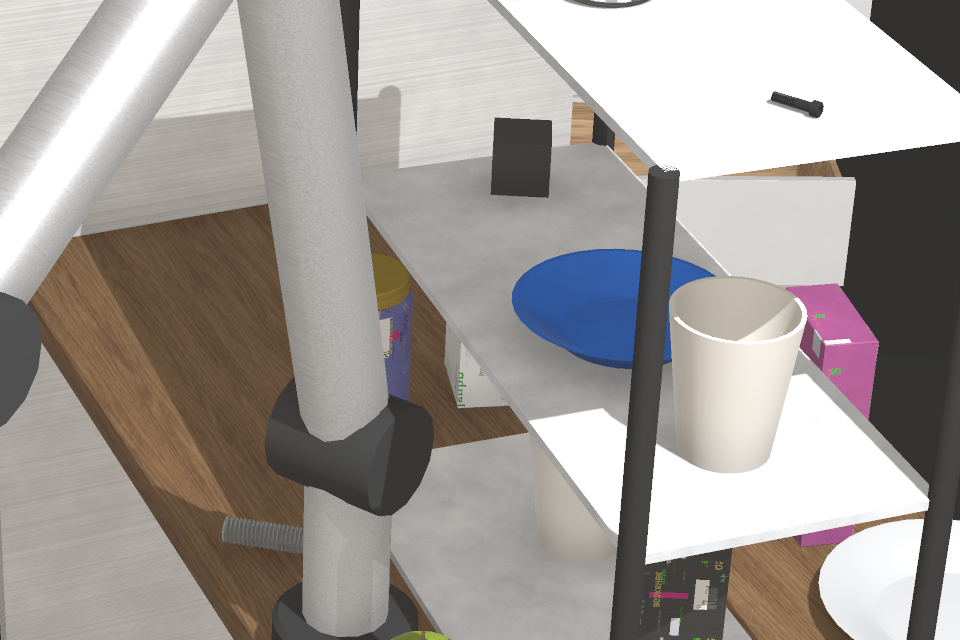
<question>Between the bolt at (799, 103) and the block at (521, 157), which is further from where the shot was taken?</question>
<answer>block</answer>
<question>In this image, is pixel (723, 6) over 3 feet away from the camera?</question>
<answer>yes</answer>
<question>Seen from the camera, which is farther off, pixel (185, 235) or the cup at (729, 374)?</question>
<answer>pixel (185, 235)</answer>
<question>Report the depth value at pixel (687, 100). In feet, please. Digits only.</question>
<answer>5.1</answer>
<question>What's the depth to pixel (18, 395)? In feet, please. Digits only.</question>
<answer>4.8</answer>
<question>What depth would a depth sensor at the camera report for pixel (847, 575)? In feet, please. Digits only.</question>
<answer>6.6</answer>
